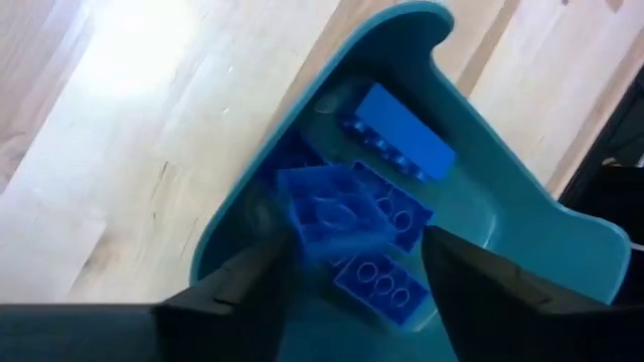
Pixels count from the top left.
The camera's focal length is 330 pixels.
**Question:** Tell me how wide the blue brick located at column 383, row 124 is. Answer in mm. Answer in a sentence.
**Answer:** The blue brick located at column 383, row 124 has a width of 27 mm.

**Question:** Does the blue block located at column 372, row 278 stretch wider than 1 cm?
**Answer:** yes

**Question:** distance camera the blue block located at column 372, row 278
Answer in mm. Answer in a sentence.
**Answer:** The distance between the lens and the blue block located at column 372, row 278 is 194 mm.

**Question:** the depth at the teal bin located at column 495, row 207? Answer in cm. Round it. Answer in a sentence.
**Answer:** From the viewpoint of this photo, the teal bin located at column 495, row 207 is 23 cm away.

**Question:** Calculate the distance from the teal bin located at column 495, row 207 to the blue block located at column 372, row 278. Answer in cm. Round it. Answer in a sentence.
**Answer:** distance from the teal bin located at column 495, row 207 to the blue block located at column 372, row 278 is roughly 10 cm

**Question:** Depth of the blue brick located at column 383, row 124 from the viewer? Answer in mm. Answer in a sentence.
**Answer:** The blue brick located at column 383, row 124 appears at a camera distance of 162 mm.

